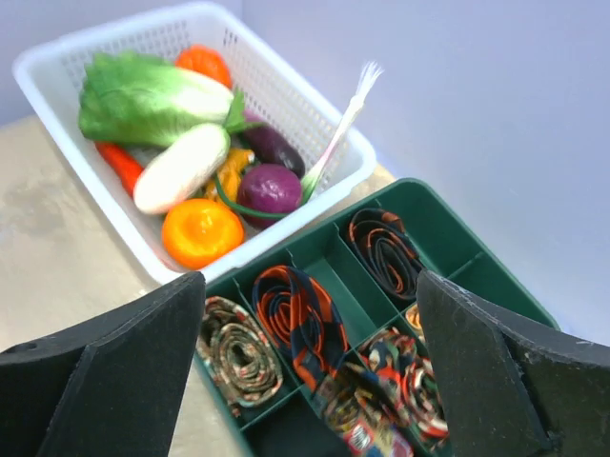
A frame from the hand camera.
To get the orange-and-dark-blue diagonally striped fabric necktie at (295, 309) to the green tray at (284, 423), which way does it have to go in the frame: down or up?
Down
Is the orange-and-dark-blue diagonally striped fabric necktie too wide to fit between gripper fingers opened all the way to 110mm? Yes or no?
No
